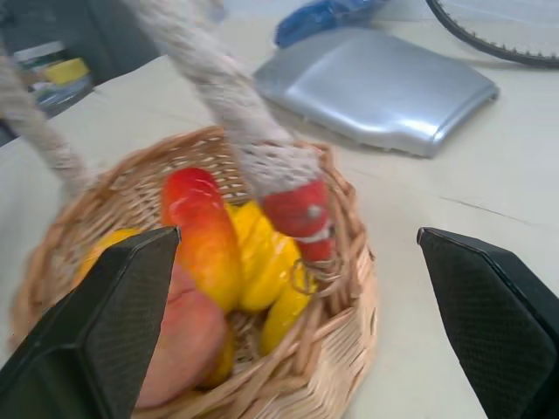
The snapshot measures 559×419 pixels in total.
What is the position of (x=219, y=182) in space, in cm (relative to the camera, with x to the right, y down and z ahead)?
(-4.5, -2.2, 28.4)

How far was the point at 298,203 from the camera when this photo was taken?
0.10 m

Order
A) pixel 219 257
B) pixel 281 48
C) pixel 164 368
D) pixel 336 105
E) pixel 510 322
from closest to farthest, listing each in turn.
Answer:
1. pixel 510 322
2. pixel 164 368
3. pixel 219 257
4. pixel 336 105
5. pixel 281 48

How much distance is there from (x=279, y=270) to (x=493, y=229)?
0.580 ft

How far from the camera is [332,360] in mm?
142

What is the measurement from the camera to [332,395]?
15.5cm

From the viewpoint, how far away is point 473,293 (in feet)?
0.24

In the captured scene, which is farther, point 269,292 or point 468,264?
point 269,292

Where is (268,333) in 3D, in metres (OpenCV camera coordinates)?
(-0.003, 0.075, 0.209)

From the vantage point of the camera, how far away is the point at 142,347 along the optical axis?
75 mm

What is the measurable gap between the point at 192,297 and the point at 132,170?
131mm

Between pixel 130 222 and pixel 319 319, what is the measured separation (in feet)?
0.60

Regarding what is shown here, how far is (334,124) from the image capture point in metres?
0.37

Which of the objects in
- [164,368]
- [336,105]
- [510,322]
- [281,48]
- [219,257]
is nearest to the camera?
[510,322]

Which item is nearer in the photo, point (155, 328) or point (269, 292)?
point (155, 328)

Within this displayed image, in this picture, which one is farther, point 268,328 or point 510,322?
point 268,328

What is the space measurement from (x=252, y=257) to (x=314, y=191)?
119 millimetres

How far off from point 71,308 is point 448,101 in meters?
0.38

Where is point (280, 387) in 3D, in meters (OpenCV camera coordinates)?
(0.003, 0.066, 0.126)

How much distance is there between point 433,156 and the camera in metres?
0.33

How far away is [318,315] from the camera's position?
5.19 inches

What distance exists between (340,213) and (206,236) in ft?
0.25

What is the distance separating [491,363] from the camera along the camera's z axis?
6.9 cm
